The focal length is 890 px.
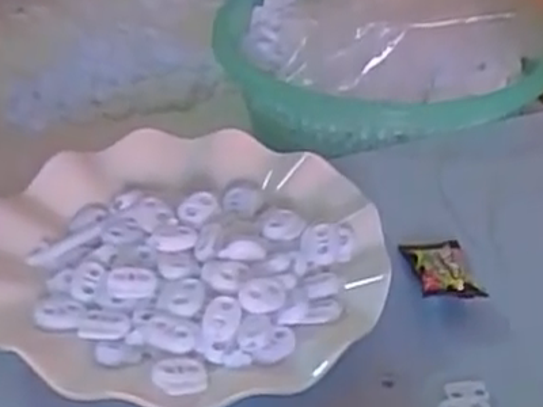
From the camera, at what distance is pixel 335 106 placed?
549 mm

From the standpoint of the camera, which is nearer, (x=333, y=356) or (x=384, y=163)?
(x=333, y=356)

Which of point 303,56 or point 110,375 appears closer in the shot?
point 110,375

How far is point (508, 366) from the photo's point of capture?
0.390 meters

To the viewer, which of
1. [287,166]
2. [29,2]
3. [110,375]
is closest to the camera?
[110,375]

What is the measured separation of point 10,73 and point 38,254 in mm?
411

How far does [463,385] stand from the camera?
1.248 ft

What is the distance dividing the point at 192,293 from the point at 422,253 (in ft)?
0.399

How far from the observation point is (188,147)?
0.481m

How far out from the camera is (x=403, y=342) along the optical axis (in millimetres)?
402

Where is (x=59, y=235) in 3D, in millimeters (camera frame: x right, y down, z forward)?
(-103, 15, 436)

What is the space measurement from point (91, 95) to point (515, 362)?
0.456 meters

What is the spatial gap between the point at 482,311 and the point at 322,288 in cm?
7.8

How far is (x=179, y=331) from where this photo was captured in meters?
0.373

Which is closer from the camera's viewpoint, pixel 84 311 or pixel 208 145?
pixel 84 311

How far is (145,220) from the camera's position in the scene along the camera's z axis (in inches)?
17.09

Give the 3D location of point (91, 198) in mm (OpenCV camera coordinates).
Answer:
(-91, -3, 455)

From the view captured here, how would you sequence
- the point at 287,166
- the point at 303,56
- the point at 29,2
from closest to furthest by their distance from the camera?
the point at 287,166
the point at 303,56
the point at 29,2

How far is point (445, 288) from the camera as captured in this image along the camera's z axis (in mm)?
417

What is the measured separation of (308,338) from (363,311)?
0.099ft

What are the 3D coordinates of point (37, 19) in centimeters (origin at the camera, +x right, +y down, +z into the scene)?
(-23.8, -18.7, 90.5)

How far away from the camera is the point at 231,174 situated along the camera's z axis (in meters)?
0.471
